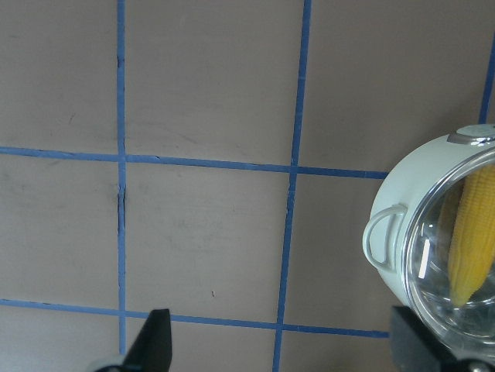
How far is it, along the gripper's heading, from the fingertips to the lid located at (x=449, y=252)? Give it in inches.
Around 10.9 in.
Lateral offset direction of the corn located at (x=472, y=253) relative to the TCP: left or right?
Right.
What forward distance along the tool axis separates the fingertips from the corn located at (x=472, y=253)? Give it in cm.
Around 25.8 cm.
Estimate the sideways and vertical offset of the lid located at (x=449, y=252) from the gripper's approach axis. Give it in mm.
Right: 235 mm, down: 52 mm.
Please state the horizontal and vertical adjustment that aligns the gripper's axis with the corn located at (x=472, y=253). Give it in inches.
Right: 9.9 in, down: 1.9 in.
